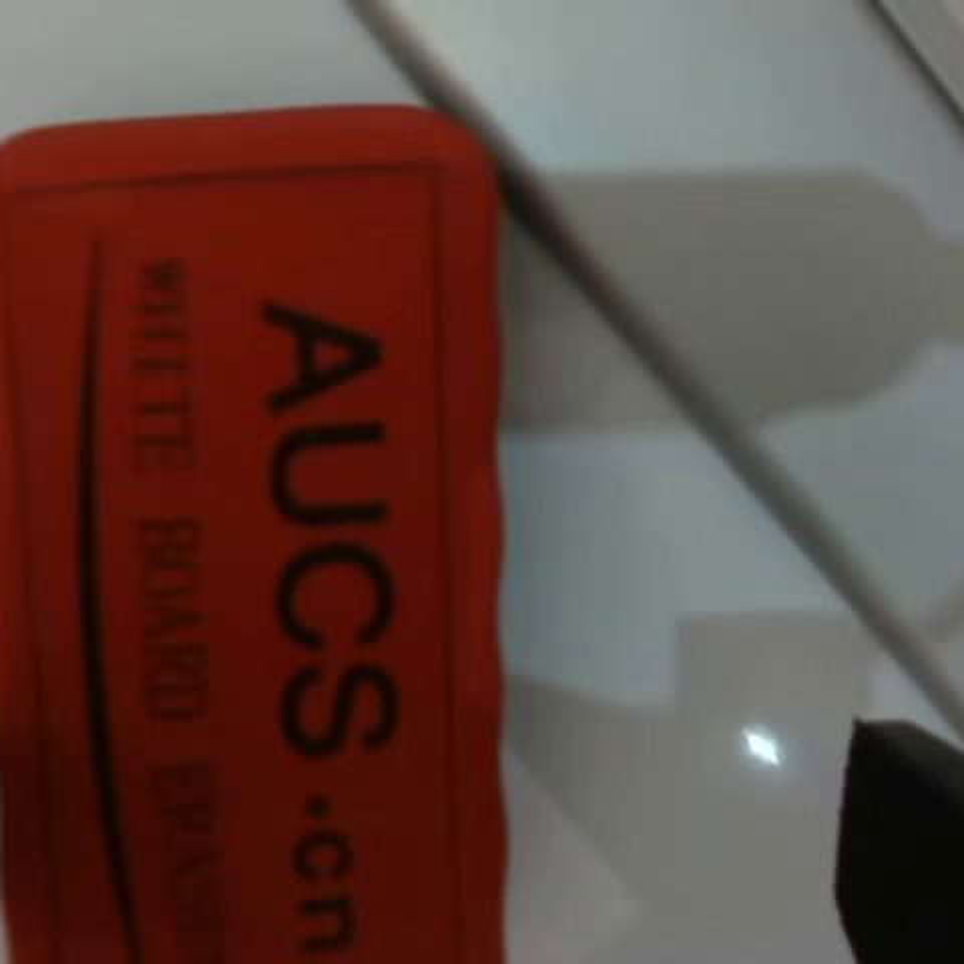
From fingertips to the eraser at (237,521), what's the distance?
About 3.2 centimeters.
